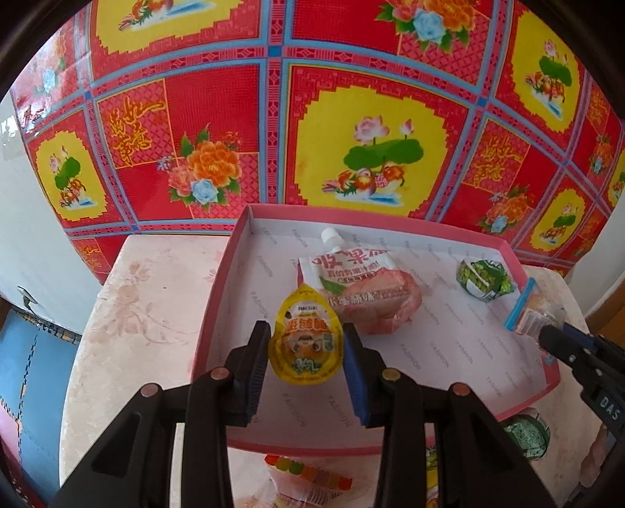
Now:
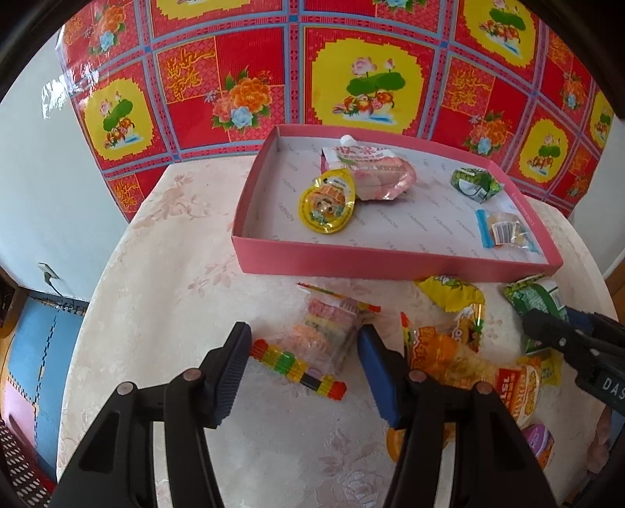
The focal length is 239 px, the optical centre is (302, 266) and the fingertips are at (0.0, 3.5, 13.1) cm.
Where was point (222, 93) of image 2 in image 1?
[178, 160]
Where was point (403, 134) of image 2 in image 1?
[408, 217]
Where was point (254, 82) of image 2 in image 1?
[217, 147]
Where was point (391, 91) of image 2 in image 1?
[403, 164]
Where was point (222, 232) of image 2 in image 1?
[182, 371]
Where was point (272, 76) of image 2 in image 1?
[241, 139]
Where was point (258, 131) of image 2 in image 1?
[226, 208]
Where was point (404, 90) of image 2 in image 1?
[419, 164]
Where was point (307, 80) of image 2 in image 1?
[290, 146]
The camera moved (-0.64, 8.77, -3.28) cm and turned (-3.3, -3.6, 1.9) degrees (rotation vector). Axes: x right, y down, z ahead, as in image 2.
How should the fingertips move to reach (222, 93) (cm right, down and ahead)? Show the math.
Match in image 1: (178, 160)
Lens distortion: too large to triangulate
Estimated depth ≈ 18.3 cm
Right of the camera ≈ -8.0 cm
Down from the camera ≈ -17.3 cm
Offset = (right, down, depth) − fingertips = (-8.0, -17.3, 18.3) − (0.0, 3.5, 13.1) = (-8.0, -20.8, 5.2) cm
Would the fingertips close on that exact spot? no
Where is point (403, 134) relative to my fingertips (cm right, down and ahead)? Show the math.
Match in image 1: (408, 217)
Lens distortion: too large to triangulate
Estimated depth ≈ 21.8 cm
Right of the camera ≈ 11.1 cm
Down from the camera ≈ -14.6 cm
Offset = (right, down, depth) − fingertips = (11.1, -14.6, 21.8) − (0.0, 3.5, 13.1) = (11.1, -18.1, 8.7) cm
Would the fingertips close on that exact spot? no
